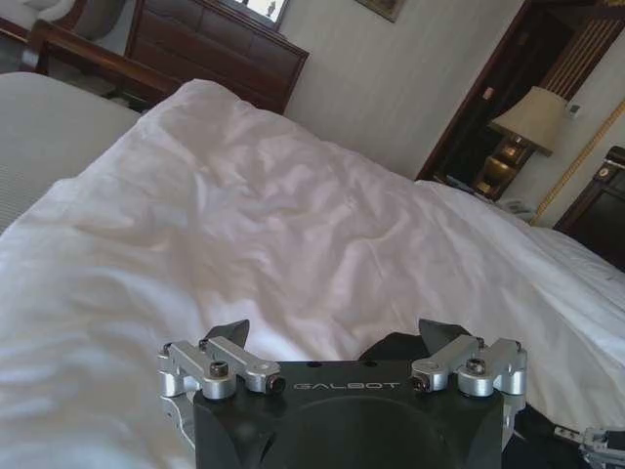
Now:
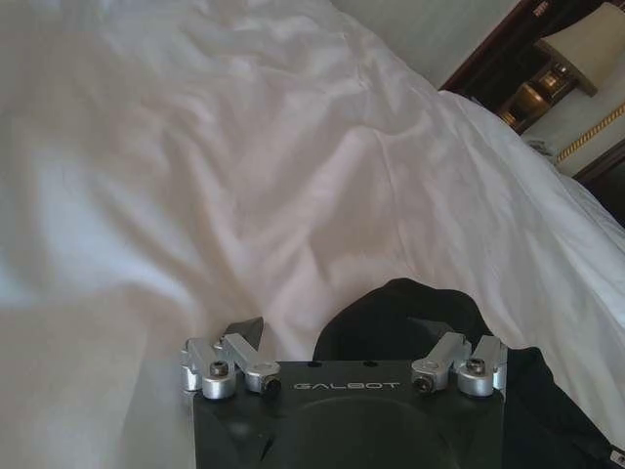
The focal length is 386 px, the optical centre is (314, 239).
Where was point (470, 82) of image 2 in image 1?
[443, 163]
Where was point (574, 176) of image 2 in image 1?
[555, 226]
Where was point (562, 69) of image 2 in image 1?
[517, 140]
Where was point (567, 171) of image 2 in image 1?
[547, 223]
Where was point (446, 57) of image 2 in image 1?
[419, 144]
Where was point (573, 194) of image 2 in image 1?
[544, 246]
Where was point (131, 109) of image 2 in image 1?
[230, 267]
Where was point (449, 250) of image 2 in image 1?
[430, 312]
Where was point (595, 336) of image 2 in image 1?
[565, 358]
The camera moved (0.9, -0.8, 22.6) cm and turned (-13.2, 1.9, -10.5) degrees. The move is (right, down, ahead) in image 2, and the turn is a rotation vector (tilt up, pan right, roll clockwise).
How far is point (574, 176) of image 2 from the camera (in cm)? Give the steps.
Same point in image 1: (555, 226)
Lens distortion: small
Without the rotation = (555, 226) rotated by (13.2, -1.9, 10.5) degrees = (549, 180)
Shift in x = 549 - 574 = -25 px
Pixels from centre = 549 - 314 = 235 px
Depth = (focal length * move right - pixels from centre * move ahead) / shift = (386 * 0.9 - 235 * 22.6) / (-25) = (347.4 - 5311) / (-25) = -4963.6 / (-25) = 198.5 cm
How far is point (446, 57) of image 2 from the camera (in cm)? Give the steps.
Same point in image 1: (419, 144)
Lens distortion: small
Without the rotation = (419, 144) rotated by (13.2, -1.9, 10.5) degrees = (439, 66)
Shift in y = 66 - 57 = 9 px, too small to triangulate
Estimated depth ≈ 322.4 cm
